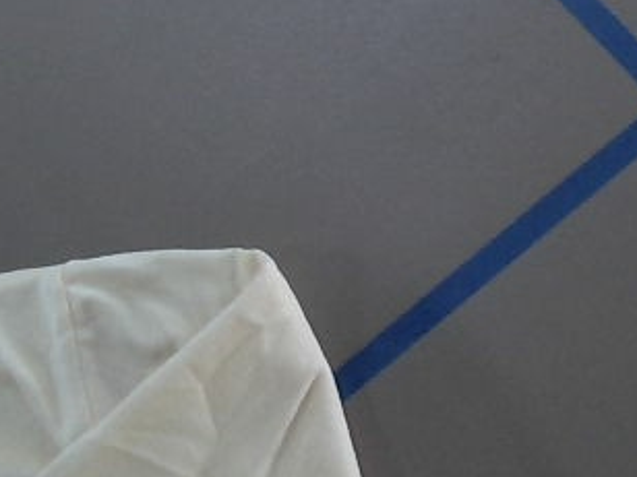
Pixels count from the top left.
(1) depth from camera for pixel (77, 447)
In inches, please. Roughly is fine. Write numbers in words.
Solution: Thirteen inches.
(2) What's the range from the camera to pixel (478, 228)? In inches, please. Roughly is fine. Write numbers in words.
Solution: Twelve inches.
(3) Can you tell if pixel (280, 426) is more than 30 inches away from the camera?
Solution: No.
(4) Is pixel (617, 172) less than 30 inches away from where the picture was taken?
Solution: Yes.
